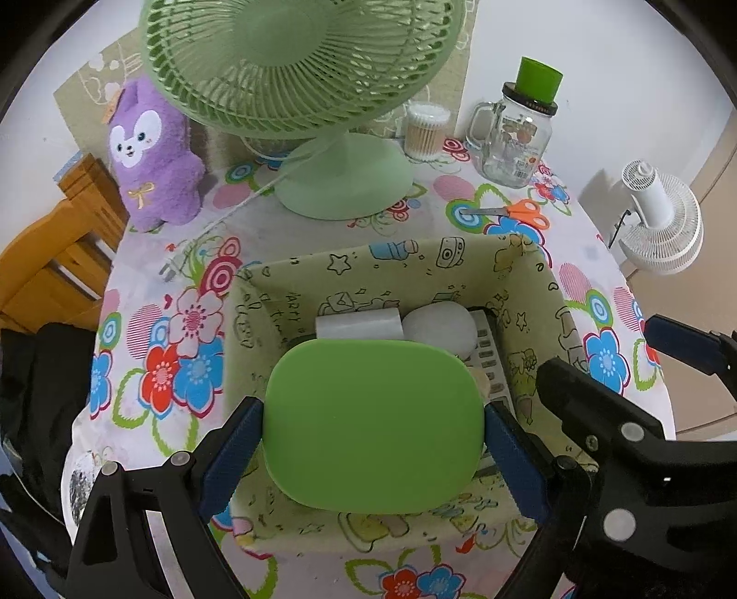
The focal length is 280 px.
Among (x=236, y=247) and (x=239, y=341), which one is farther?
(x=236, y=247)

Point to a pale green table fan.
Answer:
[304, 69]

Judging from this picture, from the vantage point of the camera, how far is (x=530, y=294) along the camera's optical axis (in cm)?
16.7

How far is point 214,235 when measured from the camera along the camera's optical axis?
11.24 inches

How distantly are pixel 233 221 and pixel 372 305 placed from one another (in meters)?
0.22

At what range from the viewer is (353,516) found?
0.12 metres

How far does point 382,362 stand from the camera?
0.362 feet

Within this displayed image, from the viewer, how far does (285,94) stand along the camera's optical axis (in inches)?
5.11

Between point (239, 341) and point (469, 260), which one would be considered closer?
point (239, 341)

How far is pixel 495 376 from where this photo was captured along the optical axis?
0.19 metres

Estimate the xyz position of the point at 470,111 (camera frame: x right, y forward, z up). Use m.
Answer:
(0.158, 0.340, 0.336)

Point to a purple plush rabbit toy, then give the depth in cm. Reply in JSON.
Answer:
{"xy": [155, 157], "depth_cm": 21.0}

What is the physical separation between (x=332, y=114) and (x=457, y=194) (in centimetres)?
20.2

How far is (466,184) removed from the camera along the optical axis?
324mm

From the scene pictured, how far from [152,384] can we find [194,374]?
2.21 inches

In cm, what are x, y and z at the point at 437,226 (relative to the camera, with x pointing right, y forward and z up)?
(7.2, 28.9, 10.4)

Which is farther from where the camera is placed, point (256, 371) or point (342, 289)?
point (342, 289)

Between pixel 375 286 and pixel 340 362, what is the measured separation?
2.96 inches

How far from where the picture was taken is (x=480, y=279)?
0.18 m

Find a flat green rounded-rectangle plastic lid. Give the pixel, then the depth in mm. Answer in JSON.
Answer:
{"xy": [373, 424], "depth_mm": 103}
